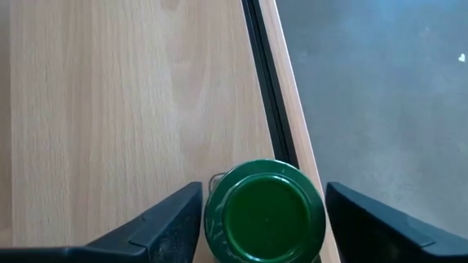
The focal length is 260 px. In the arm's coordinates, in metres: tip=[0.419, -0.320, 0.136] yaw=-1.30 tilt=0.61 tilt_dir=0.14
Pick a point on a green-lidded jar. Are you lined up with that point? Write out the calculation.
Green-lidded jar: pixel (265, 223)
Spot straight below the gripper: (266, 192)
Error right in the image ≈ -0.003 m
Error up in the image ≈ -0.013 m
Image right, in the arm's axes = (cos(yaw), sin(yaw)) = (cos(-1.30), sin(-1.30)) = (0.267, -0.964)
Image up, in the arm's axes = (-sin(yaw), cos(yaw)) = (0.964, 0.267)
Move = error right * image right + error up * image up = -0.003 * (0.267, -0.964) + (-0.013) * (0.964, 0.267) = (-0.013, -0.001) m
Target = tip + move = (0.419, -0.320) + (-0.013, -0.001) = (0.406, -0.321) m
Length of the move = sqrt((-0.013)^2 + (-0.001)^2) = 0.013 m
Lined up (within 0.02 m)? 0.013 < 0.02, so yes
